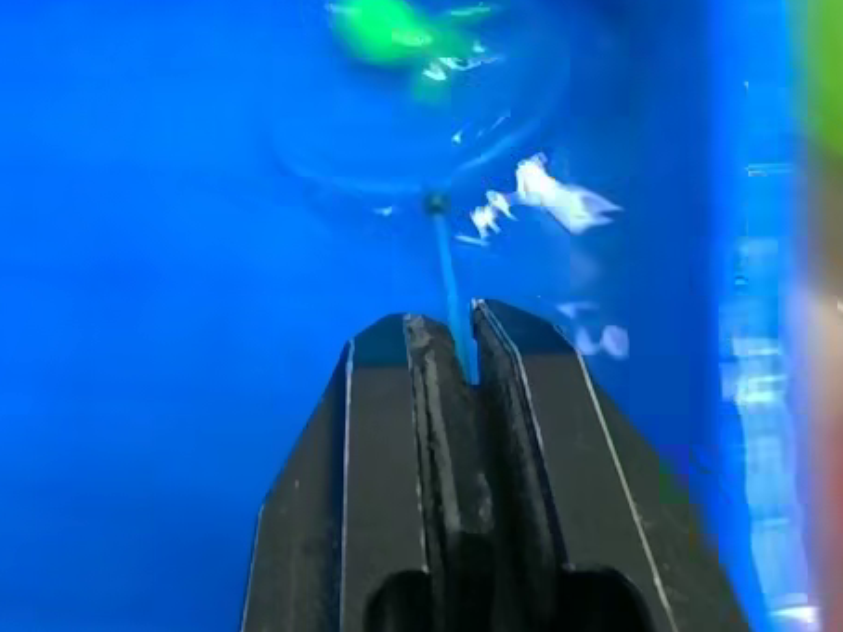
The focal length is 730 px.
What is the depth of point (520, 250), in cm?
16.0
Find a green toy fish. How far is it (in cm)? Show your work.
Location: (381, 28)
Endpoints: (336, 33), (494, 59)
Size in the image = √((494 - 336)² + (59 - 33)²) = 160 px
True size ≈ 4.0 cm
Distance from the camera = focal length · true size / size in the image = 730 · 4.0 / 160 = 18.2 cm
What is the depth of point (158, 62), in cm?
19.2
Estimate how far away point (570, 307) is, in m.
0.15
